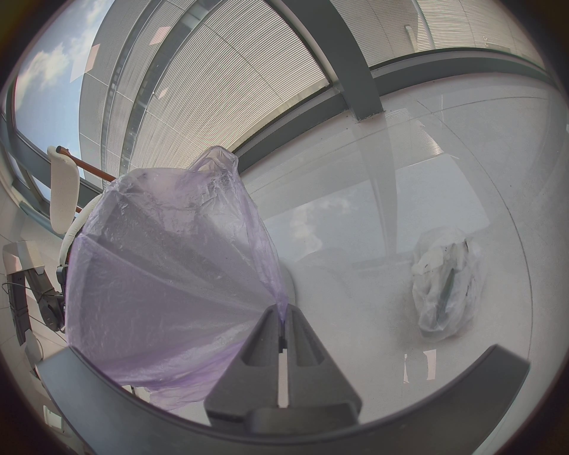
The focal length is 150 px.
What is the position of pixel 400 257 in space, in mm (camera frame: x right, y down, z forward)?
(143, 36, 157)

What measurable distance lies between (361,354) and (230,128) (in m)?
0.658

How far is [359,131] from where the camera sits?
26.8 centimetres

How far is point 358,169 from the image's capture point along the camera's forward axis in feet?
0.792

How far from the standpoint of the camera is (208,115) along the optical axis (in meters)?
0.416

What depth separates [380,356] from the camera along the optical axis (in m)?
0.122

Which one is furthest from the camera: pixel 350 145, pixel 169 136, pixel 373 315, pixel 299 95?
pixel 169 136

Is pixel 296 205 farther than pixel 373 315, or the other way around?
pixel 296 205

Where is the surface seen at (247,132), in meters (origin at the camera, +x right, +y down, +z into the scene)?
(-0.125, -0.335, 0.476)

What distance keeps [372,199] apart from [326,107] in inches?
11.31

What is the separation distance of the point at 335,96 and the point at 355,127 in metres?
0.105

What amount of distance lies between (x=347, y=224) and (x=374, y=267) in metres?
0.073

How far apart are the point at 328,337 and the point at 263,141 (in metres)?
0.490

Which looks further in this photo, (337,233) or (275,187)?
(275,187)

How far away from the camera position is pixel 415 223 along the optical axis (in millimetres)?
157

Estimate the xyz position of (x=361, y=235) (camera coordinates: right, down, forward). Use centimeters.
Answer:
(10.9, 1.1, 19.9)

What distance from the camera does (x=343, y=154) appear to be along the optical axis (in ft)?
0.899

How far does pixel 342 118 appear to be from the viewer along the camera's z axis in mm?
316

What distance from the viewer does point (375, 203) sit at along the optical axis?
0.202 metres

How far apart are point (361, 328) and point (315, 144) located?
0.374 metres

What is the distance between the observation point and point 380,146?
228 millimetres

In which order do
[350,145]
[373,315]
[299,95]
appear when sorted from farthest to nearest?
[299,95]
[350,145]
[373,315]

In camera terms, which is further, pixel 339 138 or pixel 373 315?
pixel 339 138
